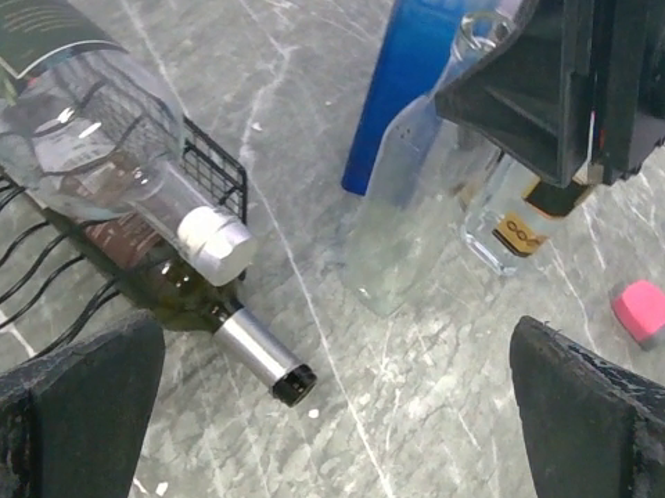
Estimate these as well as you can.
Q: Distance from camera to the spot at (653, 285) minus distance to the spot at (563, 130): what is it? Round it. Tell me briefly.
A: Close to 0.29 metres.
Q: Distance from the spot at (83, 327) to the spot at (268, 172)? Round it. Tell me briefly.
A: About 0.20 metres, straight-line.
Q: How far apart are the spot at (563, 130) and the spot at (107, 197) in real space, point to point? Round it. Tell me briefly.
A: Just about 0.22 metres.
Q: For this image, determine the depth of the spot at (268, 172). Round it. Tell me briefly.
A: Estimated at 0.53 metres.
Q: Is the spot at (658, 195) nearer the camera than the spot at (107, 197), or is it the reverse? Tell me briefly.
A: The spot at (107, 197) is closer.
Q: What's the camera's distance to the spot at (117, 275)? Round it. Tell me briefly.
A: 0.40 metres, roughly.
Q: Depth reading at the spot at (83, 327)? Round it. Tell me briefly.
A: I'd say 0.44 metres.
